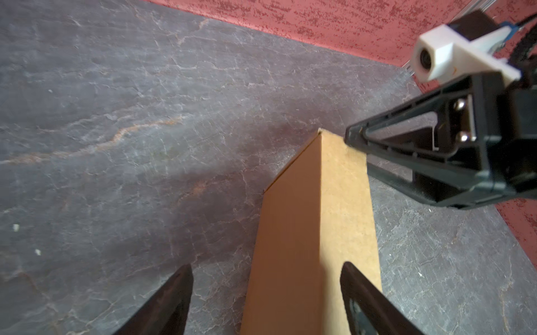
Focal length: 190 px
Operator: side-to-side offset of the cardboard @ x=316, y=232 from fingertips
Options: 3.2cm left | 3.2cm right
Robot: 3.2cm right
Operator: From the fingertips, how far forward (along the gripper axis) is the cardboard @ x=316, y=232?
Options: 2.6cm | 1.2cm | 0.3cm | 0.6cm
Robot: 2.6cm
